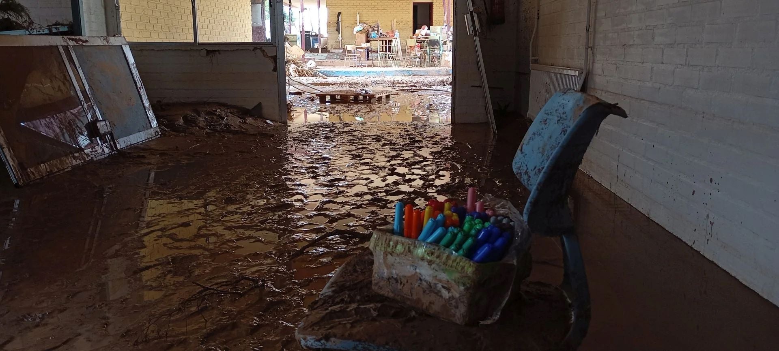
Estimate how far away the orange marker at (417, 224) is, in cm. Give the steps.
Edges: (418, 209), (416, 238)
Actual size across the view ~ 9.8 cm
Size in pixels = sqrt((418 - 416)**2 + (238 - 209)**2) = 29 px
Focal length ~ 540 px
Distance from the camera = focal length * actual size / size in pixels = 540 * 9.8 / 29 = 182.5 cm
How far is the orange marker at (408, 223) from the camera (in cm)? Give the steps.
Edges: (409, 203), (407, 237)
Actual size across the view ~ 11.3 cm
Size in pixels = sqrt((409 - 407)**2 + (237 - 203)**2) = 34 px
Distance from the camera = focal length * actual size / size in pixels = 540 * 11.3 / 34 = 179.5 cm
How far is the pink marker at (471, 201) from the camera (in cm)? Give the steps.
Edges: (472, 187), (470, 212)
Actual size across the view ~ 9.4 cm
Size in pixels = sqrt((472 - 470)**2 + (212 - 187)**2) = 25 px
Distance from the camera = focal length * actual size / size in pixels = 540 * 9.4 / 25 = 203.0 cm
